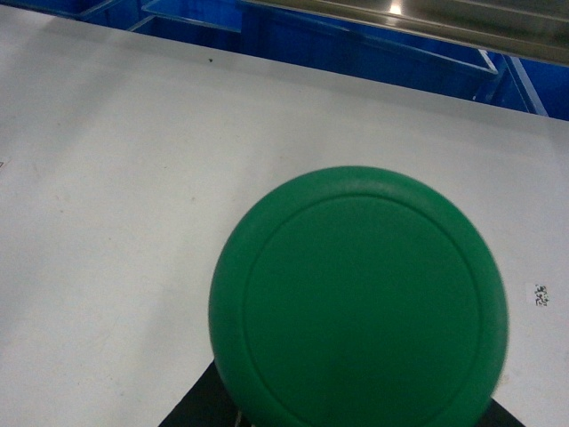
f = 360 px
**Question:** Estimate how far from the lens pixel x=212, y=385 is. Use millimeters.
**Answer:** It's roughly 73 millimeters from the lens.

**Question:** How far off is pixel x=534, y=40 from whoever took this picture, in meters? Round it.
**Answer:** 0.32 meters or so.

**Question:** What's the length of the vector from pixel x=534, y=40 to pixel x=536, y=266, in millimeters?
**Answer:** I get 204 millimeters.

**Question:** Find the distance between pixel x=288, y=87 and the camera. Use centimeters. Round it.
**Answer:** I'd estimate 40 centimeters.

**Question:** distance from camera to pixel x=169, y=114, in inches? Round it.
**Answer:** The depth is 14 inches.

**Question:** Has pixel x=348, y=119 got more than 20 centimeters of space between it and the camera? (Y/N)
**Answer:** Y

